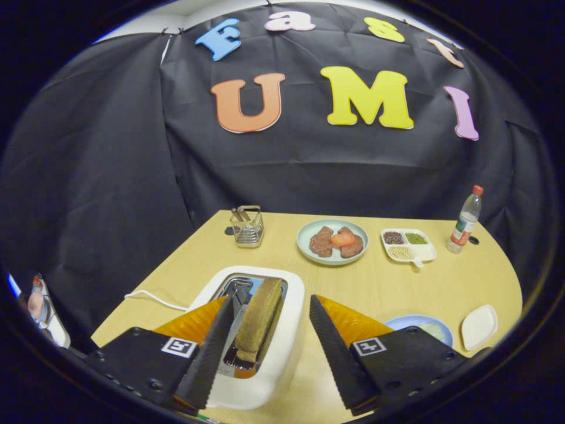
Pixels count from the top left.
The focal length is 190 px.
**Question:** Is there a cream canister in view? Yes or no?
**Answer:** no

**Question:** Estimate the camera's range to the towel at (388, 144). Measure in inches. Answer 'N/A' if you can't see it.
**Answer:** N/A

**Question:** Point to a white toaster. Answer 'N/A' if you can't see it.
**Answer:** (272, 353)

**Question:** From where this photo was taken, how far away is the tabletop at (395, 282), in inches? Answer 'N/A' if you can't see it.
**Answer:** 14.0 inches.

**Question:** Could you figure out which of the spot at pixel (163, 136) and the blue plate at (409, 322) is farther away? Answer 'N/A' if you can't see it.
**Answer:** That's the spot at pixel (163, 136).

